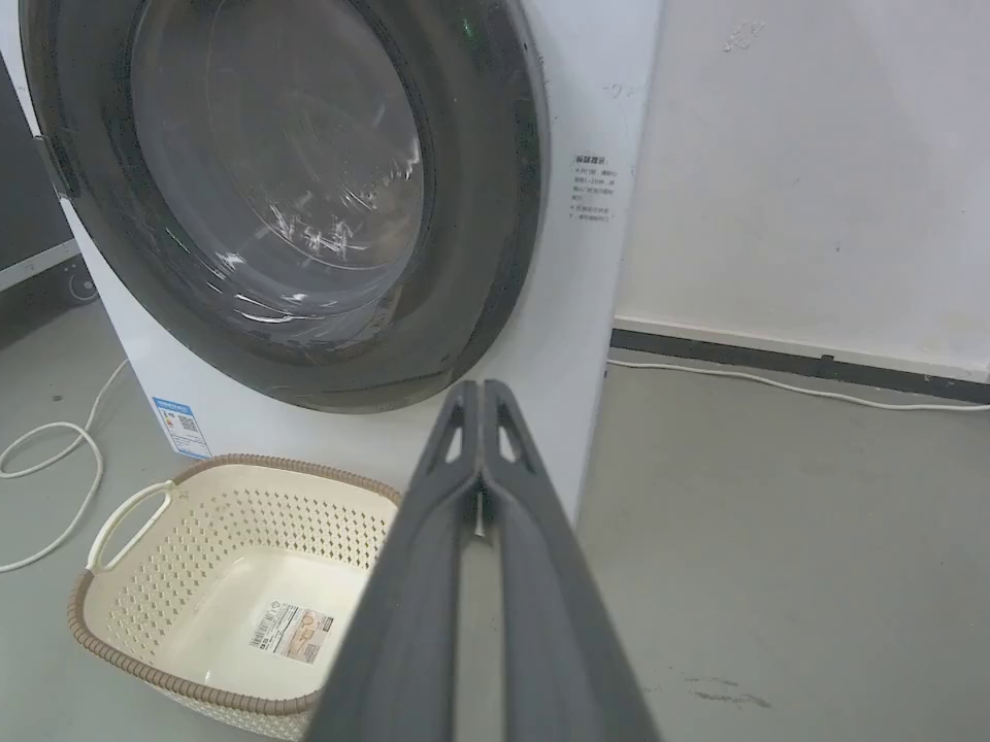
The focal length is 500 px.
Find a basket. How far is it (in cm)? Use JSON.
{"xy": [210, 611], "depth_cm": 58.8}
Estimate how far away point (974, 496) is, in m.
0.703
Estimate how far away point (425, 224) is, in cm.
39.1
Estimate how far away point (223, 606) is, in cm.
59.4
